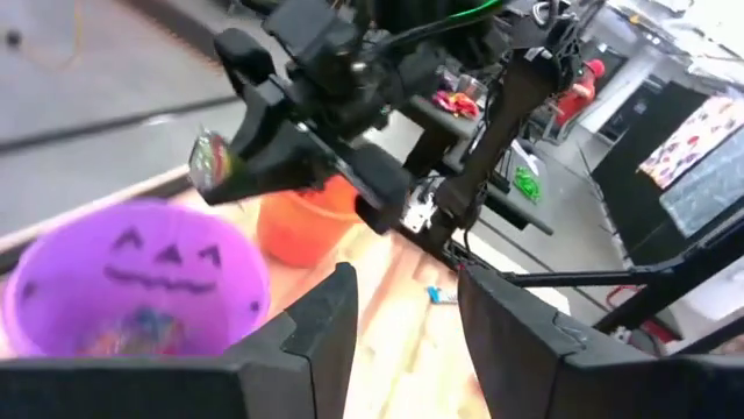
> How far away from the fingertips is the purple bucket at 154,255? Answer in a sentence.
The separation between the fingertips and the purple bucket at 154,255 measures 35.4 centimeters.
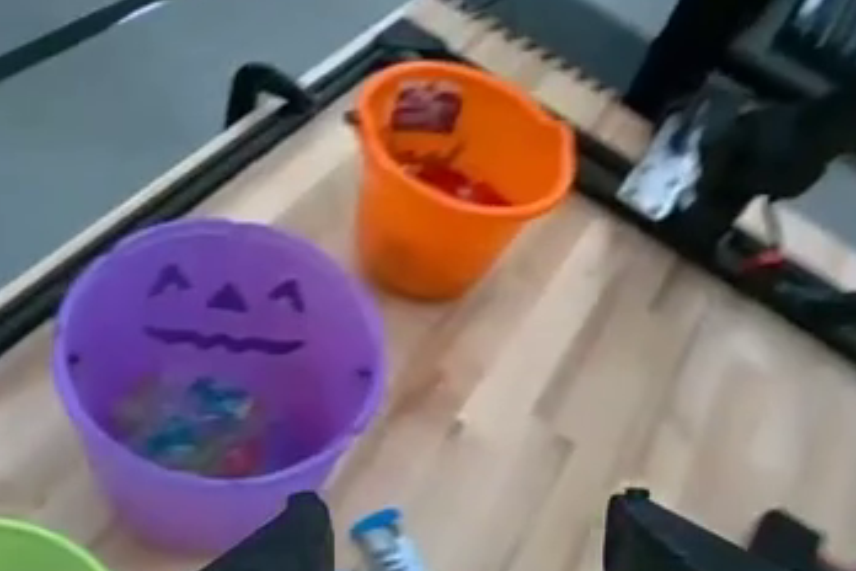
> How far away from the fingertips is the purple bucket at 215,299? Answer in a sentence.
The separation between the fingertips and the purple bucket at 215,299 measures 43.3 centimeters.
